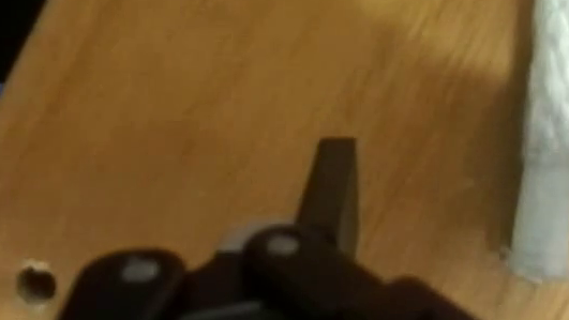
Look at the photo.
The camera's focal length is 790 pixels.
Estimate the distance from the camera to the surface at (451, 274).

18.6 centimetres

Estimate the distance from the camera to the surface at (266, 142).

18.5 centimetres

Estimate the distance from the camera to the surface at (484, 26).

17.7 centimetres

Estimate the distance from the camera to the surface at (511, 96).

17.9 centimetres

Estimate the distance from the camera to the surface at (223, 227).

18.8 centimetres

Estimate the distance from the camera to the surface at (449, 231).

18.5 centimetres

